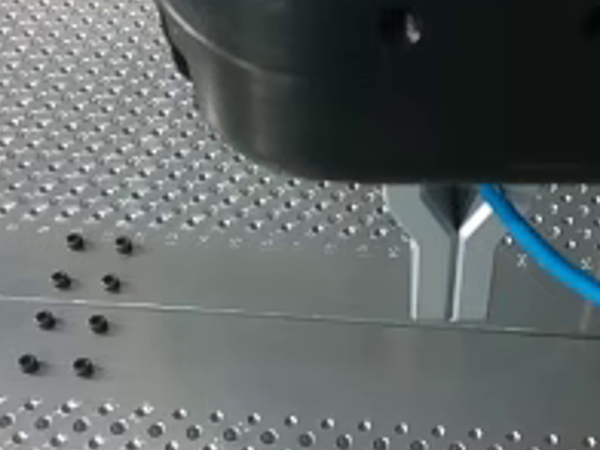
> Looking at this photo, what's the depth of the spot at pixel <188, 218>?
Maybe 60.2 cm.
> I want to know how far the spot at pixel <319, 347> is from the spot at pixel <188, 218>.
I'd say 13.2 cm.
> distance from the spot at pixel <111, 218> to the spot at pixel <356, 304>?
17.0 cm or so.
